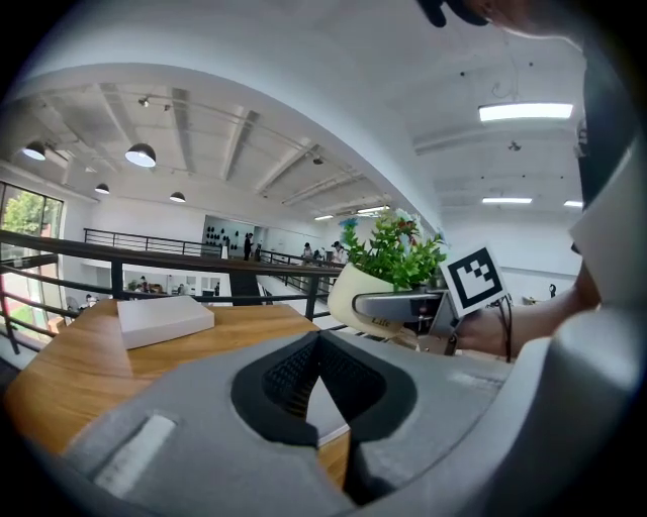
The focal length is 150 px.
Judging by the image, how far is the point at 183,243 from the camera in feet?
16.119

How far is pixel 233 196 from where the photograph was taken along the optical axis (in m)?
5.894

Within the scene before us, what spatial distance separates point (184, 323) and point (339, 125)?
1823 millimetres

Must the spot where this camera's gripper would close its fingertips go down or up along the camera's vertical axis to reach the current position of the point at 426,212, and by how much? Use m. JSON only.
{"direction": "up", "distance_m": 1.029}

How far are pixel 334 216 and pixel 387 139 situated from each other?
490.1 centimetres

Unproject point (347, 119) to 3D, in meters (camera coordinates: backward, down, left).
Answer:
(-1.286, -1.438, -0.285)

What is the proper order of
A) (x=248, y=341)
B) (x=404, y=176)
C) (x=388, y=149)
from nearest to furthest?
(x=248, y=341), (x=388, y=149), (x=404, y=176)

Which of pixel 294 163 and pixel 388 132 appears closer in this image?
pixel 388 132

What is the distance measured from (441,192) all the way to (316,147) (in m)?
3.923

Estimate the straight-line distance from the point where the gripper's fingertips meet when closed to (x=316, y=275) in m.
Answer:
1.101

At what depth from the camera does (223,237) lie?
6.041 meters

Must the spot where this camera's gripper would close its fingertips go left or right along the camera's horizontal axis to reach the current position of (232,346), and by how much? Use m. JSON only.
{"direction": "left", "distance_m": 0.296}

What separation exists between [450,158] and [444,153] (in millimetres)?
237

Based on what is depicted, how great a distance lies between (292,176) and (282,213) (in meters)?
2.358

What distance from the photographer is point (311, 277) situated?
1197 mm

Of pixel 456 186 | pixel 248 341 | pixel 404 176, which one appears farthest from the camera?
pixel 456 186

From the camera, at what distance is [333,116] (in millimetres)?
1160

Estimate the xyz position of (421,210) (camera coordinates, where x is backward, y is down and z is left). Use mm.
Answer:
(-2728, -919, -2060)

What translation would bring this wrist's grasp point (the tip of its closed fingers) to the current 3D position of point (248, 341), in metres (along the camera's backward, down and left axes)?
(-0.354, 0.251, 0.261)

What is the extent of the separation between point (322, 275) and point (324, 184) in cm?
449.5

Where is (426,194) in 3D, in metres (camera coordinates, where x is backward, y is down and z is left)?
(-3.033, -1.438, -2.488)

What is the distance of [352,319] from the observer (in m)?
0.191

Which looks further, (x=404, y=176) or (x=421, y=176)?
(x=421, y=176)

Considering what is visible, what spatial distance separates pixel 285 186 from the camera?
18.832 feet

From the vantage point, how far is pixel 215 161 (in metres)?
4.065

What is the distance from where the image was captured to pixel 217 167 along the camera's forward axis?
4463 mm

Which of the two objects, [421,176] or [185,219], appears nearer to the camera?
[421,176]
